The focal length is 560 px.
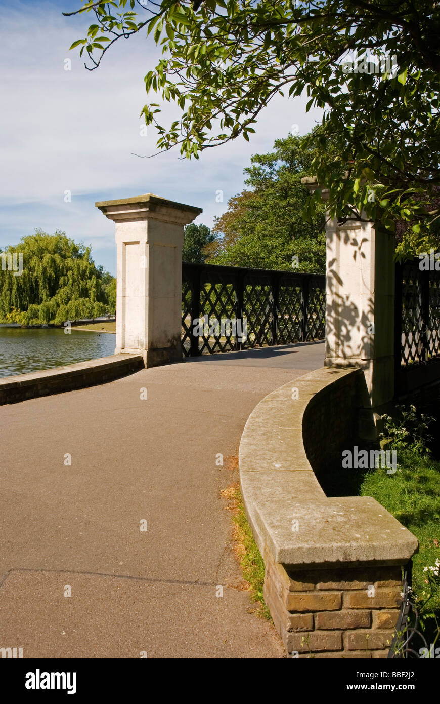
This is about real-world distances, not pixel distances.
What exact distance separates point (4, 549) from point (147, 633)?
1.12 meters

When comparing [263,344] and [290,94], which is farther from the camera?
[263,344]

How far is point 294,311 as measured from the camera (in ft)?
50.5

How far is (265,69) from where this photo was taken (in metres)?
5.88

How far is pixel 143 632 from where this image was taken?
2385 millimetres

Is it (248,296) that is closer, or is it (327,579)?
(327,579)

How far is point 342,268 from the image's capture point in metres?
7.53

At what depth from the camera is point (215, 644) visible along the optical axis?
2.34 m

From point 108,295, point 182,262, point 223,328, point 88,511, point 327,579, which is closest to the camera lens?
point 327,579

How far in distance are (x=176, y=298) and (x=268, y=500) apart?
286 inches

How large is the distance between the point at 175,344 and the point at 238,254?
20802 millimetres

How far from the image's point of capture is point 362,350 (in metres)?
7.53

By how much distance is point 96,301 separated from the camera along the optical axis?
27.5 meters

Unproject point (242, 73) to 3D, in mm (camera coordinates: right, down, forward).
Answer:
(237, -2934, 5898)

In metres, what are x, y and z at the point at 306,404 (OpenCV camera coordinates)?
(0.81, 0.49, 5.28)

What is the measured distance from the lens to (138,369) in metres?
9.11

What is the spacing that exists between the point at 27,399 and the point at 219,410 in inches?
94.4

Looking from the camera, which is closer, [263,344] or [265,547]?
[265,547]

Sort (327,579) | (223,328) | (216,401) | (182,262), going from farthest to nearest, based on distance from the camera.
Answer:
(223,328), (182,262), (216,401), (327,579)

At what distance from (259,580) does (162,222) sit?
24.2 ft

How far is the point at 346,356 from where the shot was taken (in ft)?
25.0

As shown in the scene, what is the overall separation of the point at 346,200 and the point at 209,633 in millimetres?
3480
